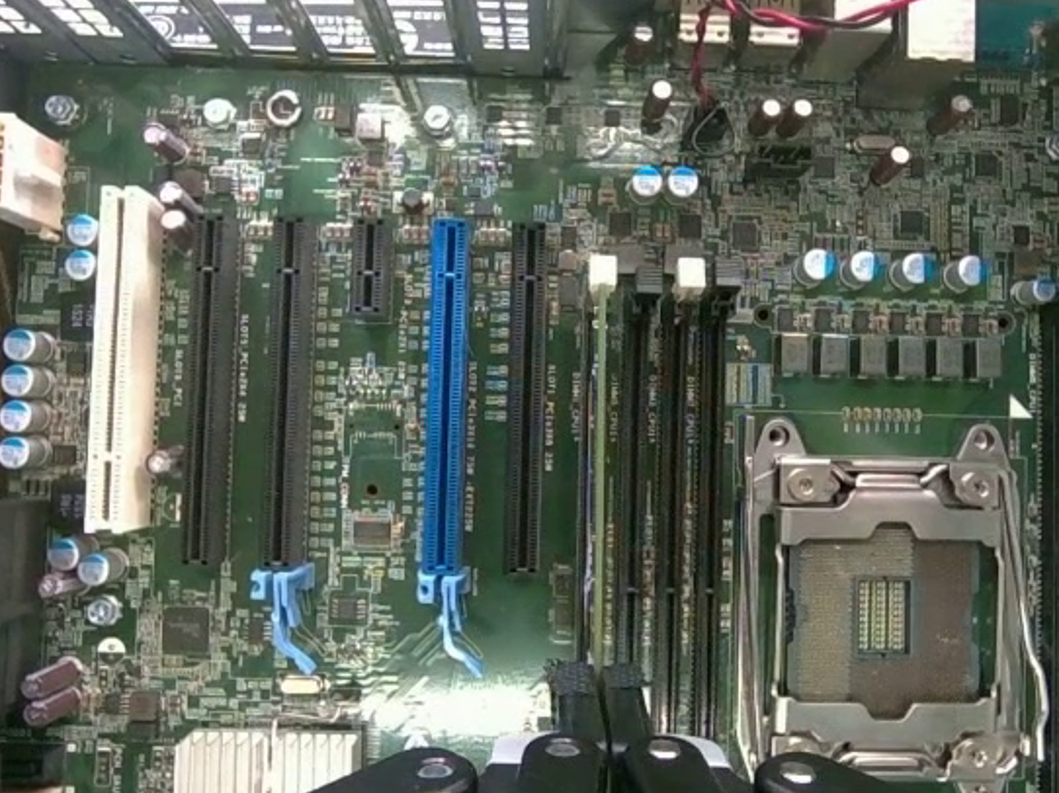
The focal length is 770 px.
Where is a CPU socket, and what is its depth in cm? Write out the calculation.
Pixel: (884, 598)
Edges: (737, 611), (1030, 619)
Apparent span = √((1030 − 737)² + (619 − 611)²) = 293 px
True span ≈ 7.9 cm
Distance from the camera = focal length × true span ÷ apparent span = 770 × 7.9 ÷ 293 = 20.8 cm
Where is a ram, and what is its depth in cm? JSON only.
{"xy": [598, 473], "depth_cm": 19.7}
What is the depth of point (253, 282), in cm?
20.3
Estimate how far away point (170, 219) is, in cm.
19.3
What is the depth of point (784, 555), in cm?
20.0
